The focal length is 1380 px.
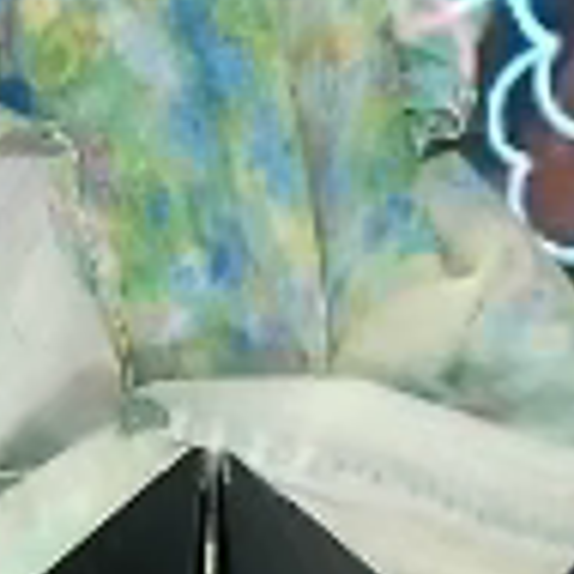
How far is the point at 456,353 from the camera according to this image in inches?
14.85

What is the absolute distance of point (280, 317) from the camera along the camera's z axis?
0.37m

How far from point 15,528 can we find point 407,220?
141 millimetres

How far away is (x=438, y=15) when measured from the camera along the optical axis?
1.345ft

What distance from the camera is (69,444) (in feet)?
1.32

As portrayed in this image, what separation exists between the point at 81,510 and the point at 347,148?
126 millimetres

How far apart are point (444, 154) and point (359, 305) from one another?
5.4 cm

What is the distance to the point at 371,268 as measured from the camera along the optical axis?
368 millimetres

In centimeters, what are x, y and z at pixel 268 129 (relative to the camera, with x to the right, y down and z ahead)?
(-0.5, -4.1, 36.0)

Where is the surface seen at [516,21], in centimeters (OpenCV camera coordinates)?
(6.6, -7.7, 40.8)

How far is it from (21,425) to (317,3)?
14.8cm

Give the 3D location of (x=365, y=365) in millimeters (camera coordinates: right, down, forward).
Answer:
(21, 21, 371)

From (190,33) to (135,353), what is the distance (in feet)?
0.30

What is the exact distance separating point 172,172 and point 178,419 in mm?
67

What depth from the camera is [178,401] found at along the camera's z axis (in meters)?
0.37

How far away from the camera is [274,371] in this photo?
37.7 centimetres

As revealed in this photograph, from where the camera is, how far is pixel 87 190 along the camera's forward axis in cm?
37.9

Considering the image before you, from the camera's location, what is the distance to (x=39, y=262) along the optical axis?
387 mm
